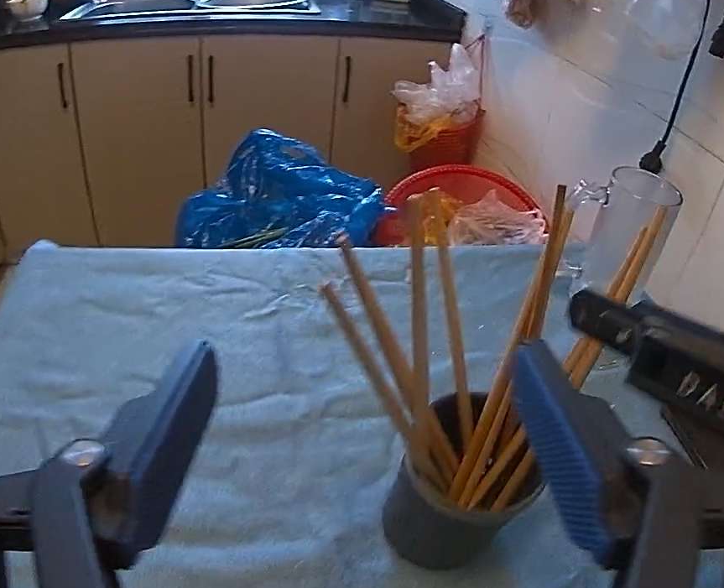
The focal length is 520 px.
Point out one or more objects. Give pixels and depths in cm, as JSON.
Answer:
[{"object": "grey metal cup", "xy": [439, 527], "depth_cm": 25.9}, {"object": "red basket", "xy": [455, 191], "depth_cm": 97.5}, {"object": "blue bag", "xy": [279, 200], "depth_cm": 84.6}]

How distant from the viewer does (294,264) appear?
52.9 centimetres

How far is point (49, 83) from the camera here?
1.118m

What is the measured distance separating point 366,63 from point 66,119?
85.0cm

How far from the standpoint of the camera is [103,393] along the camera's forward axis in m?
0.371

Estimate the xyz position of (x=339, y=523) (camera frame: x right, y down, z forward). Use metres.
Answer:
(-0.015, 0.156, 0.324)

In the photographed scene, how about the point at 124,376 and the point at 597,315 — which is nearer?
the point at 597,315

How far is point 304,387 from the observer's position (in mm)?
410

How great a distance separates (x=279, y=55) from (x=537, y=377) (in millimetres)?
1298

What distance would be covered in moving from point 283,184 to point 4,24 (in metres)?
1.093

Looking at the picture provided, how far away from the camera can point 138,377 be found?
0.391 m

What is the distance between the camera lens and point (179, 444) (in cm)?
9.6

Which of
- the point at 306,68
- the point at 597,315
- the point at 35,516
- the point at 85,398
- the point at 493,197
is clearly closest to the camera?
the point at 35,516

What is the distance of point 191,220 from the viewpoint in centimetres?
76.2

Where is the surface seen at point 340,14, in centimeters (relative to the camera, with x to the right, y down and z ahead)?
(-6.2, -76.1, 126.7)

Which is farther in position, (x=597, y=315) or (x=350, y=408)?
(x=350, y=408)

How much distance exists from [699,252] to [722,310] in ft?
0.291

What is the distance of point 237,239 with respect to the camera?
79.4cm
